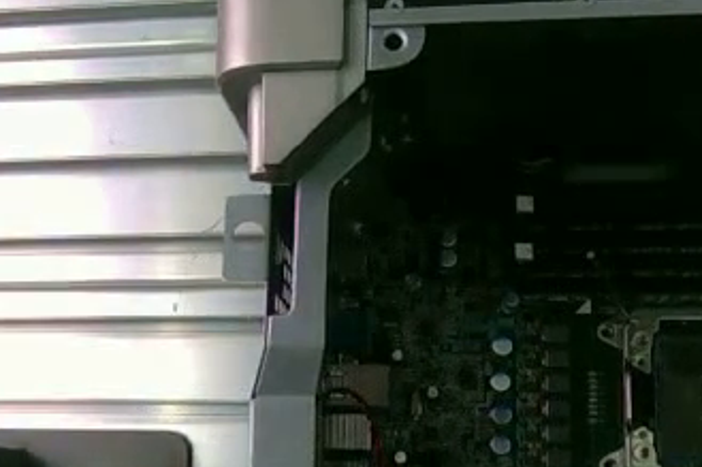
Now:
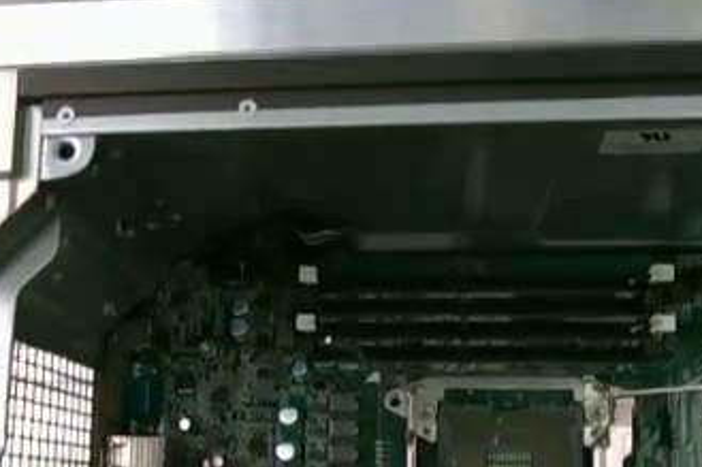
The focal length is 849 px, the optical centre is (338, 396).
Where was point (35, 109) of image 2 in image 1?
[360, 1]
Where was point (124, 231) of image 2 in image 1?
[386, 144]
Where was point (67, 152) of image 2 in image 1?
[393, 43]
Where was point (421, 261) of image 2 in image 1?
[633, 192]
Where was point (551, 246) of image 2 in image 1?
out of view
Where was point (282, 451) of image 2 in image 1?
[497, 382]
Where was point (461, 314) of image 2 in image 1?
[674, 245]
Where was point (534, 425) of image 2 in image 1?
out of view
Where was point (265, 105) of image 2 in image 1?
out of view
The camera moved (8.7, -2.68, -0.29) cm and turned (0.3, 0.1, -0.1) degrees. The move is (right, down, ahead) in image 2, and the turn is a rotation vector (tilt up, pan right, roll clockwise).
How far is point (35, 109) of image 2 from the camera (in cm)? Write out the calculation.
Match in image 1: (360, 1)
Lens distortion: small
Corrected for the turn = (360, 1) rotated by (-0.3, -0.1, 0.1) degrees = (359, 6)
Parallax in x = 359 - 35 = 324 px
Pixels from centre = 359 - 338 = 21 px
Depth = (focal length × move right - pixels from centre × move ahead) / parallax = (849 × 8.7 - 21 × (-0.29)) / 324 = (7386.3 - (-6.09)) / 324 = 7392.39 / 324 = 22.8 cm
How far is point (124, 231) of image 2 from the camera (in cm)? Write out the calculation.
Match in image 1: (386, 144)
Lens distortion: small
Corrected for the turn = (386, 144) rotated by (-0.3, -0.1, 0.1) degrees = (385, 149)
Parallax in x = 385 - 124 = 261 px
Pixels from centre = 385 - 338 = 47 px
Depth = (focal length × move right - pixels from centre × move ahead) / parallax = (849 × 8.7 - 47 × (-0.29)) / 261 = (7386.3 - (-13.63)) / 261 = 7399.93 / 261 = 28.4 cm
